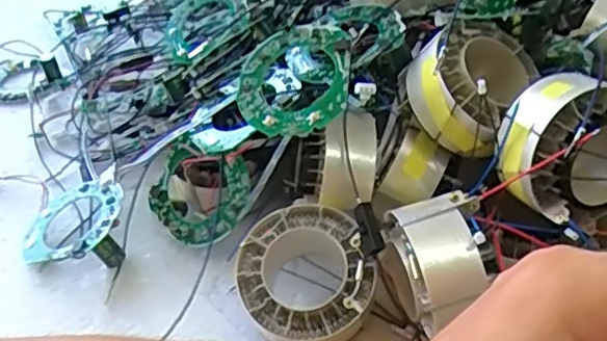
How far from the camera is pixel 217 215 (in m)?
0.37

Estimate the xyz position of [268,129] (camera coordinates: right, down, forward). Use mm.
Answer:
(-17, -20, 320)

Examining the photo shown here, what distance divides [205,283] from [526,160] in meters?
0.18

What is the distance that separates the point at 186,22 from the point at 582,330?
373 millimetres

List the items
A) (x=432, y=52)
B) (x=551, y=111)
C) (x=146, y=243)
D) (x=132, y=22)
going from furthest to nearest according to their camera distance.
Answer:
(x=132, y=22) → (x=146, y=243) → (x=432, y=52) → (x=551, y=111)

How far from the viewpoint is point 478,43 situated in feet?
1.05

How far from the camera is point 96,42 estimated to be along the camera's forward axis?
22.28 inches

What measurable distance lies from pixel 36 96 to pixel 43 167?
9.5 cm

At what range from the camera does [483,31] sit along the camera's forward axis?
330mm

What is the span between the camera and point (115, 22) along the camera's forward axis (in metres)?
0.57

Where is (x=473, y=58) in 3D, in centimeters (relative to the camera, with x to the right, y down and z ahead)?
(8.4, -5.6, 32.0)

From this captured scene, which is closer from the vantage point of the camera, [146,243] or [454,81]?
[454,81]

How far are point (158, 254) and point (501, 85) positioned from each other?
8.52 inches

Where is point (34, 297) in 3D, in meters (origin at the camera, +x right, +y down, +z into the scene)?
(-0.152, 0.072, 0.366)

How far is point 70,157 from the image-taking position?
45.6 centimetres

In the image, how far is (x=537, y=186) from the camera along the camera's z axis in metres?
0.29

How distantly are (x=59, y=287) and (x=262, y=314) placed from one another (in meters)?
0.14

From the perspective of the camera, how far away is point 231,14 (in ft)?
1.51

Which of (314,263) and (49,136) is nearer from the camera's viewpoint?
(314,263)

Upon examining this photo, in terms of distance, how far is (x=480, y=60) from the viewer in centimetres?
32.3

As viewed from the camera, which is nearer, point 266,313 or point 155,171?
point 266,313

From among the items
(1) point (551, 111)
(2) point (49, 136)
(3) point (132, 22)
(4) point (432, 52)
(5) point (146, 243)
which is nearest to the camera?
(1) point (551, 111)

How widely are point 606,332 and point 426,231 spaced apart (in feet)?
0.43
